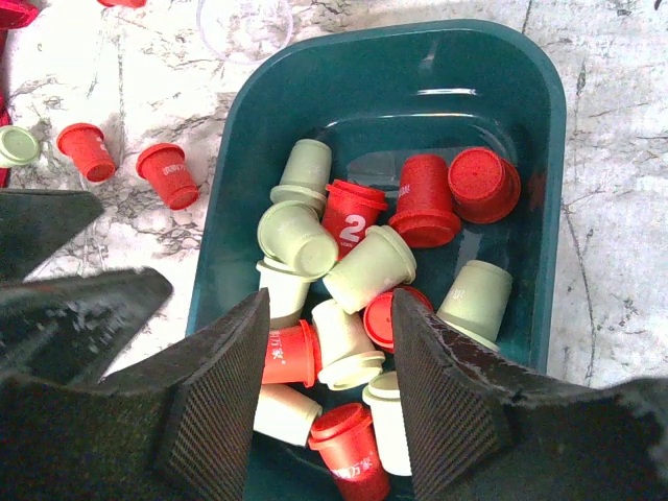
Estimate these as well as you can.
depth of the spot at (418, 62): 206 millimeters
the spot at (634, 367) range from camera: 190 millimeters
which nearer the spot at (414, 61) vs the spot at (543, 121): the spot at (543, 121)
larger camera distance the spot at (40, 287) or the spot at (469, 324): the spot at (469, 324)
